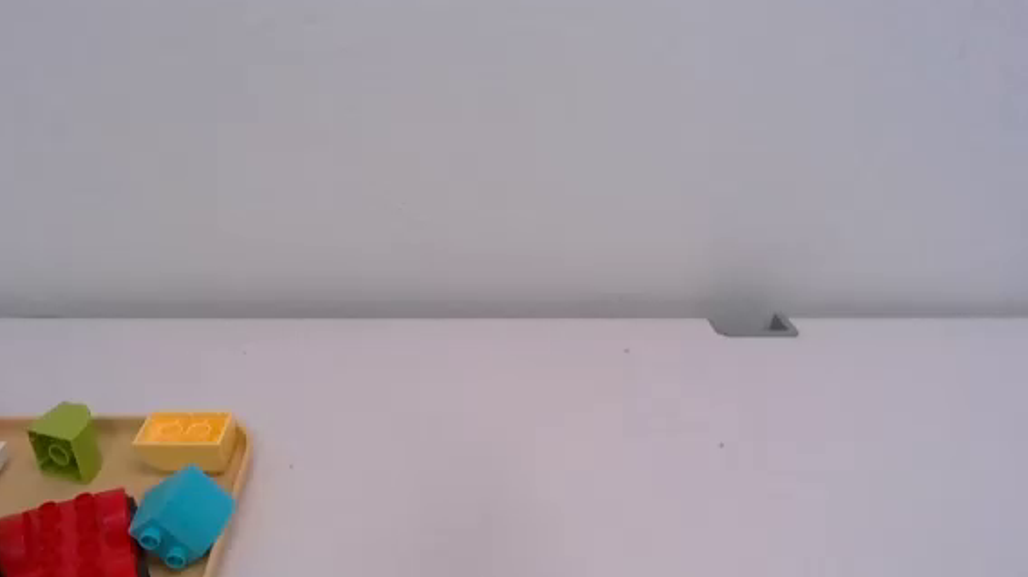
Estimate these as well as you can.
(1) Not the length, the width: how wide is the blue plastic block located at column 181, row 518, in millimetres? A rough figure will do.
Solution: Around 44 mm
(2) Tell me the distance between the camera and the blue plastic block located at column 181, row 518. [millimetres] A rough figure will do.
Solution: Around 331 mm
